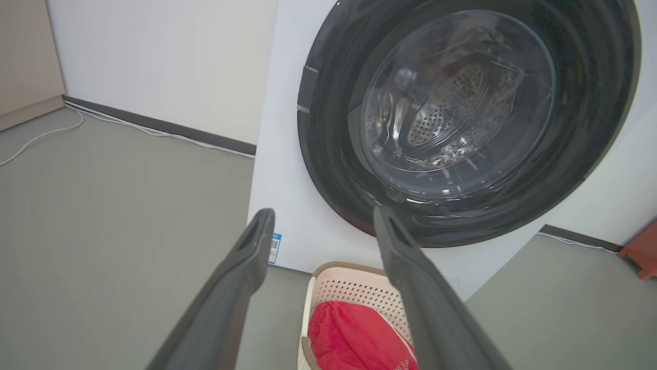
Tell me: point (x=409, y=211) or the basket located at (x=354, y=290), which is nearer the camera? Point (x=409, y=211)
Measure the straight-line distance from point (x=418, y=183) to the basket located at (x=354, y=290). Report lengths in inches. 10.7 inches
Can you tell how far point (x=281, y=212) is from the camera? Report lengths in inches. 20.0 inches
